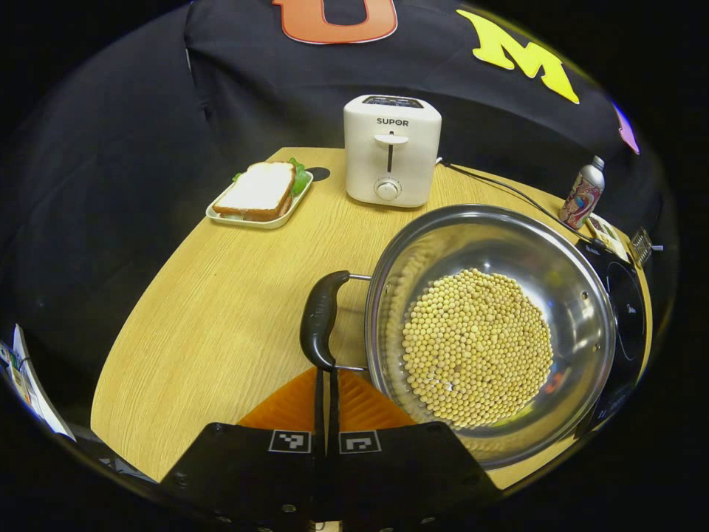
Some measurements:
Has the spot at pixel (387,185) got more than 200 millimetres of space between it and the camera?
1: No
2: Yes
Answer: 2
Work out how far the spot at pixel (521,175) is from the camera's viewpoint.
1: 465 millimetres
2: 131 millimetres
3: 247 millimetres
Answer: 1
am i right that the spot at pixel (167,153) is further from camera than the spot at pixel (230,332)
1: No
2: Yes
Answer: 2
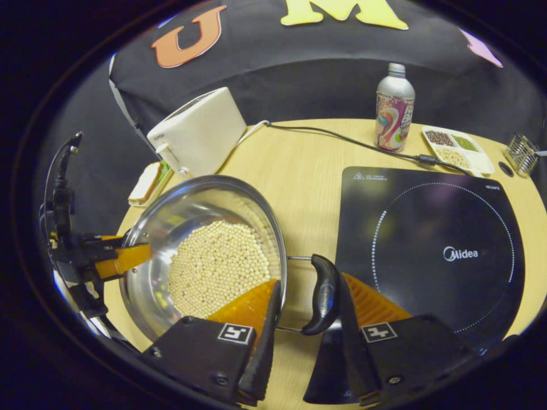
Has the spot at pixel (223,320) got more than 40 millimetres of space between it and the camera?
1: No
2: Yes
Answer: 2
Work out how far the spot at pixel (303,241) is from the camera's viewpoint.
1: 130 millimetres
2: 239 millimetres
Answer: 2
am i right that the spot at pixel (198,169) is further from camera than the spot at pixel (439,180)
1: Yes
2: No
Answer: 1
